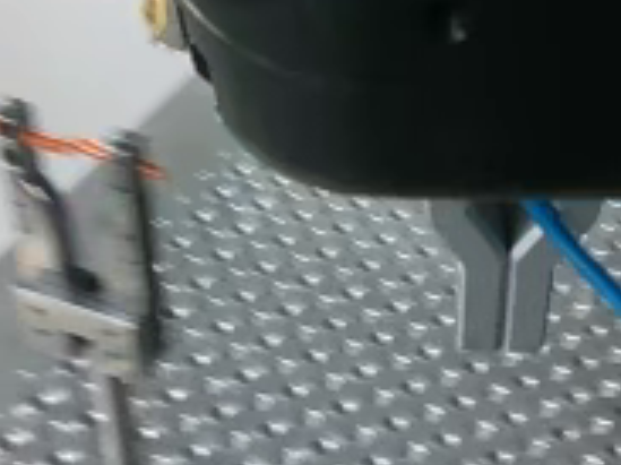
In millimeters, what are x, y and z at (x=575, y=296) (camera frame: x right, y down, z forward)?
(114, 28, 435)

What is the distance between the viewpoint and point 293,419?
38.1 centimetres

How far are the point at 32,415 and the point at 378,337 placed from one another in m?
0.132

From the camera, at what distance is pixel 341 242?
461 mm

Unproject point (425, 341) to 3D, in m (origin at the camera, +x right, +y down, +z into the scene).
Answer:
(0.046, 0.044, 0.413)

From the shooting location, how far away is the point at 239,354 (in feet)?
1.332

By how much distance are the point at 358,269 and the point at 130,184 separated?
0.233 meters

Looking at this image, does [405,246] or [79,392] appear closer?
[79,392]

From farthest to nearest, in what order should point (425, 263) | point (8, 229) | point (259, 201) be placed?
point (8, 229) → point (259, 201) → point (425, 263)

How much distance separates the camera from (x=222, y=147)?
20.38 inches

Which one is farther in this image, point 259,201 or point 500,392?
point 259,201

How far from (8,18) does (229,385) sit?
4.479ft

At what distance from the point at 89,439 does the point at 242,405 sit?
54 mm

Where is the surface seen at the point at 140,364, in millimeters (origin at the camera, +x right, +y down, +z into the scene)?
(-39, 31, 247)

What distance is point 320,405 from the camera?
15.18 inches

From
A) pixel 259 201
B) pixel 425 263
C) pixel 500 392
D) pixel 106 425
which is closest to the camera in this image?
pixel 106 425

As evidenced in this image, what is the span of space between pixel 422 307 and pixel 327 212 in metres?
0.075

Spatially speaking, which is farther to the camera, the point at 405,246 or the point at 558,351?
the point at 405,246

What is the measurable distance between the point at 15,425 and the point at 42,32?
1337 millimetres

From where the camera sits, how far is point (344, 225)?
470 mm

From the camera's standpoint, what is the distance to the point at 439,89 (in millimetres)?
86

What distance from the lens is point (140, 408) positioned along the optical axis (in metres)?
0.384

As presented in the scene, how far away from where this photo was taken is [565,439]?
0.378 meters
